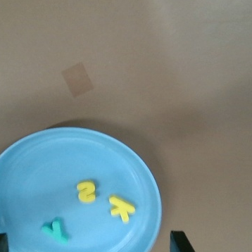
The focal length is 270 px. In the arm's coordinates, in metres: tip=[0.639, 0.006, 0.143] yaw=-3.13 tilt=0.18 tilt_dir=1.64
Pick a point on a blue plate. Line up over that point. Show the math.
Blue plate: pixel (11, 173)
Spot straight below the gripper: (96, 156)
Offset right in the picture ~ -0.093 m
Offset up in the picture ~ -0.015 m
Picture right, in the arm's axes = (cos(yaw), sin(yaw)) = (cos(-3.13), sin(-3.13)) = (-1.000, -0.012)
Picture up, in the arm's axes = (-sin(yaw), cos(yaw)) = (0.012, -1.000)
Move = offset right * picture right + offset up * picture up = -0.093 * (-1.000, -0.012) + (-0.015) * (0.012, -1.000) = (0.093, 0.016) m
New position = tip + move = (0.639, 0.006) + (0.093, 0.016) = (0.732, 0.022) m
Length of the move = sqrt(0.093**2 + 0.016**2) = 0.094 m
Lined up before moving (within 0.02 m)? 0.094 >= 0.02, so no
